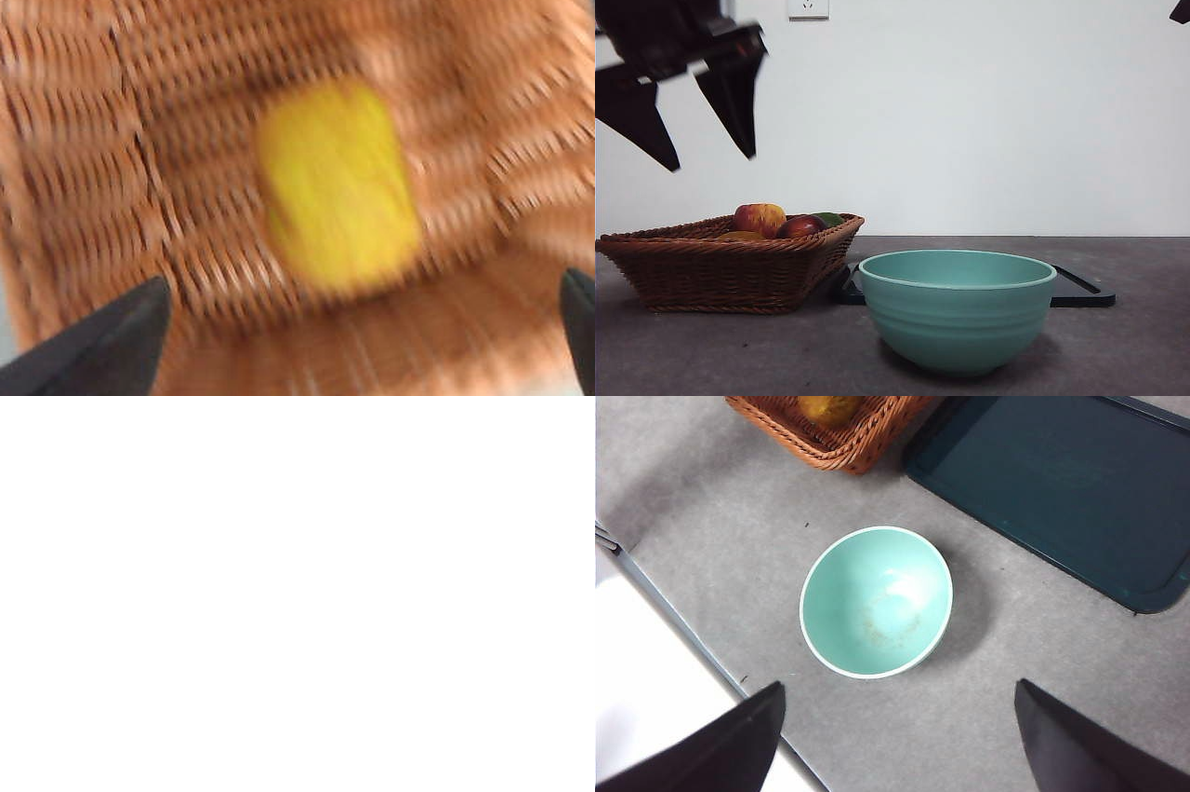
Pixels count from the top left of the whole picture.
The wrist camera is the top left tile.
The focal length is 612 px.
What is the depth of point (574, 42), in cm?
20.3
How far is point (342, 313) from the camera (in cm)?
22.7
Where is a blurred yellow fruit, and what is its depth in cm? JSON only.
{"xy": [337, 187], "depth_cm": 19.1}
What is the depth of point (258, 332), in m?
0.23
